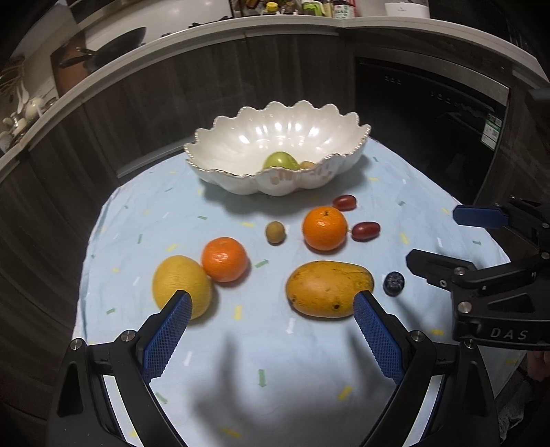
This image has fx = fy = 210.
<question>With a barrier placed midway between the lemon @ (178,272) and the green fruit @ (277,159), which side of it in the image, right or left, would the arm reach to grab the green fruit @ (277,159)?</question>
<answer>right</answer>
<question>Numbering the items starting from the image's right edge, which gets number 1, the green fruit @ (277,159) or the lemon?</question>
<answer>the green fruit</answer>
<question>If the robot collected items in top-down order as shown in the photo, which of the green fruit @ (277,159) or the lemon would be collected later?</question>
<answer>the lemon</answer>
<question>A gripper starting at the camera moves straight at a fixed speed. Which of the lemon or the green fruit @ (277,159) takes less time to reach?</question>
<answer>the lemon</answer>
